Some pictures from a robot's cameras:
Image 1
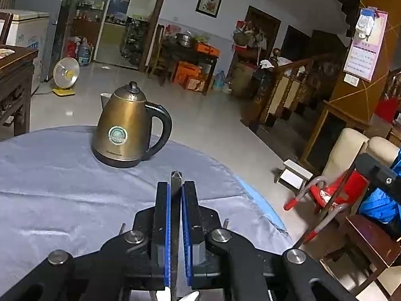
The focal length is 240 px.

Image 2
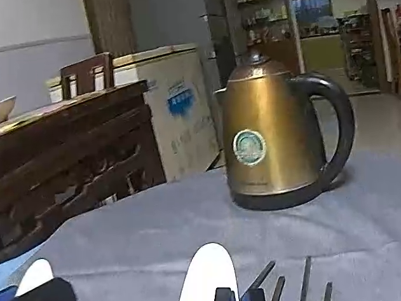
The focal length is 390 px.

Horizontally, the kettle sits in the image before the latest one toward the left.
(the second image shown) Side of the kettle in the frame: right.
